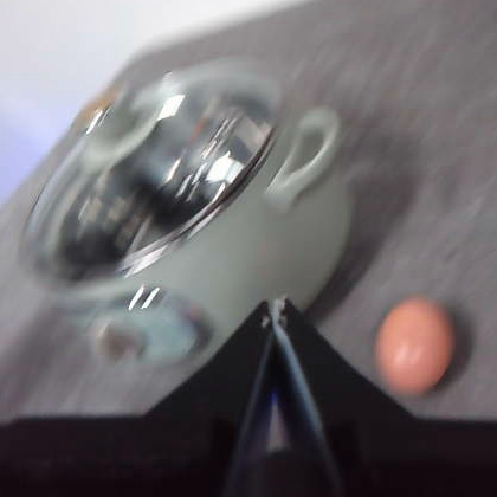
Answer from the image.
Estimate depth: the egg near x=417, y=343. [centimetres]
about 31.4 centimetres
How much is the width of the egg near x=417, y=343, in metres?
about 0.048 metres
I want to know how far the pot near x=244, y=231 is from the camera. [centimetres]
about 33.6 centimetres
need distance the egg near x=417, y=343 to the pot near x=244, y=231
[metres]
about 0.124 metres
